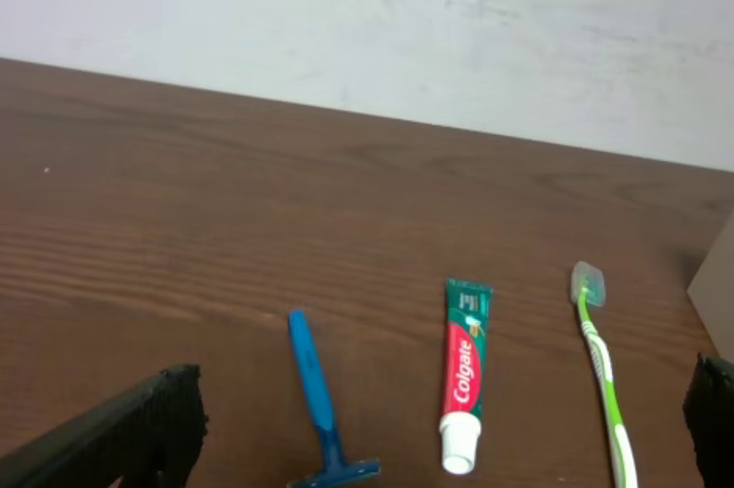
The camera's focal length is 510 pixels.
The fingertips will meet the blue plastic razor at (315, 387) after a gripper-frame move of 6 cm left, 13 cm down and 13 cm forward.
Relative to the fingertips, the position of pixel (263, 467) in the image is lower.
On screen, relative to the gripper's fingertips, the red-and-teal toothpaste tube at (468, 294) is higher.
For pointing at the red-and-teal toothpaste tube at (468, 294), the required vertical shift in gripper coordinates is down.
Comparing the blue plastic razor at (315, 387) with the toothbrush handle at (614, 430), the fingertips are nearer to the blue plastic razor.
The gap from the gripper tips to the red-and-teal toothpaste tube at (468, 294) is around 26 cm.
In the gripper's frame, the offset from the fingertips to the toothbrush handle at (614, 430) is 10 cm right, 16 cm down and 13 cm forward.
